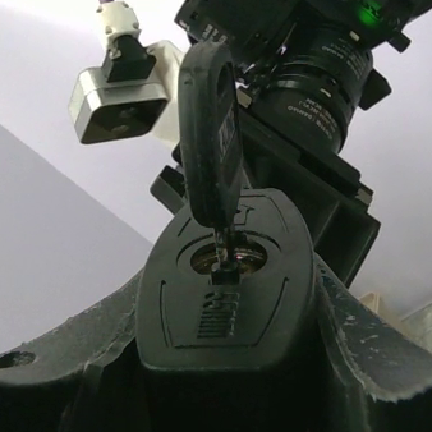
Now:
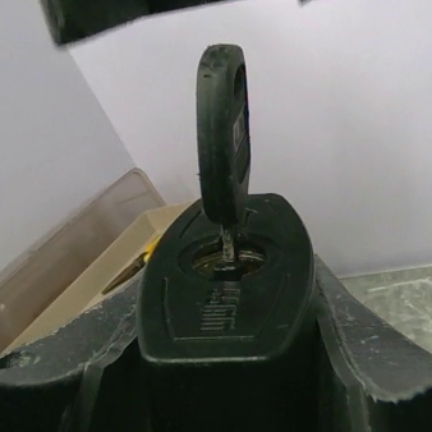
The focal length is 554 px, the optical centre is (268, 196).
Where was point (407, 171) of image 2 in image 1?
out of view
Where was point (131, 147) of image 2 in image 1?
hidden
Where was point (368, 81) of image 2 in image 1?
hidden
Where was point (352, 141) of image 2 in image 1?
[376, 165]
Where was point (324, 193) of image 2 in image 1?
hidden
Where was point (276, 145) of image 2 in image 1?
hidden
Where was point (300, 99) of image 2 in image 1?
hidden
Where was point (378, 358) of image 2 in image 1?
on the gripper
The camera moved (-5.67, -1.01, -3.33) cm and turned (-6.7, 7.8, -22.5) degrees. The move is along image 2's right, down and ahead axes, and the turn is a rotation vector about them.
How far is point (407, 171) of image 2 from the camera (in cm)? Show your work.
Match in image 1: out of view, so can't triangulate
Estimated depth ~ 87.9 cm
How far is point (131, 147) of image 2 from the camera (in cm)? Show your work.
Match in image 1: hidden, so can't triangulate
Estimated depth ~ 105.1 cm
